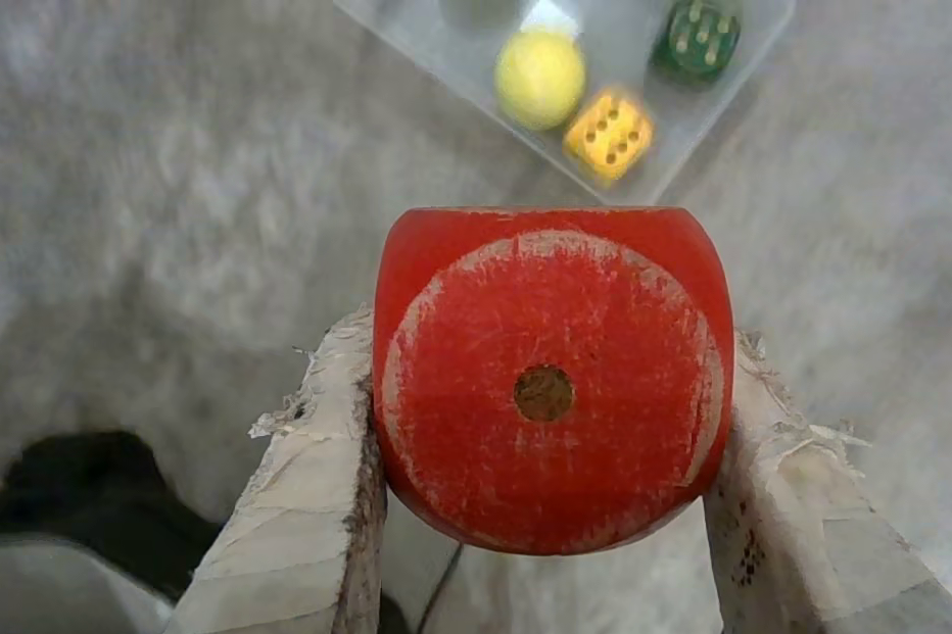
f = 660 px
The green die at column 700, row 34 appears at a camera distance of 17.8in.
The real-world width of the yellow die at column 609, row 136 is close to 2.1in.
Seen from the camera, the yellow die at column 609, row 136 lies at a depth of 18.4in.
